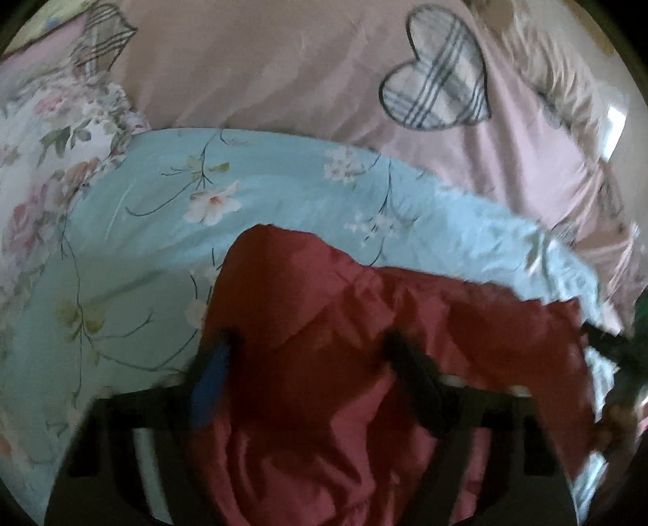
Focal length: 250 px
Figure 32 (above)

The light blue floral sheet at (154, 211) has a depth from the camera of 10.0 inches.
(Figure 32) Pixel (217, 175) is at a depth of 11.5 inches.
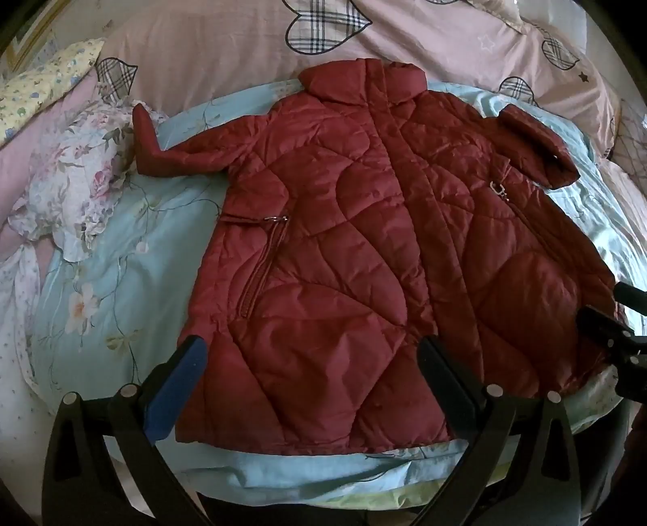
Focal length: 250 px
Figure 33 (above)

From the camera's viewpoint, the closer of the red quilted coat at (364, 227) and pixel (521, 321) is pixel (521, 321).
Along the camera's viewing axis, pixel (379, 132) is 14.9 inches out.
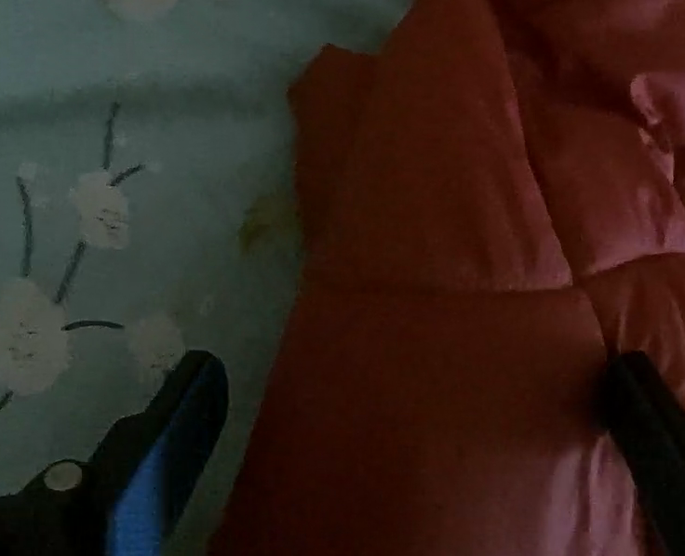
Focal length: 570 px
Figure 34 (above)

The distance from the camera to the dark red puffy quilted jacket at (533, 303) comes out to 4.4 inches.
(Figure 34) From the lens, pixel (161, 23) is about 6.7 inches away.
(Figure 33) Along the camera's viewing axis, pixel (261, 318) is 8.7 inches out.
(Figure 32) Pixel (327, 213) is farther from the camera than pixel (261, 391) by 8.3 inches.
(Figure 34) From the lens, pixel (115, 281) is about 6.1 inches away.
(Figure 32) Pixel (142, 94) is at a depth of 10.4 inches.
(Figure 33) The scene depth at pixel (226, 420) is 6.2 inches.
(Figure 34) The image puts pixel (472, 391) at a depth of 4.0 inches.
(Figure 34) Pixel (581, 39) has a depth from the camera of 5.2 inches.
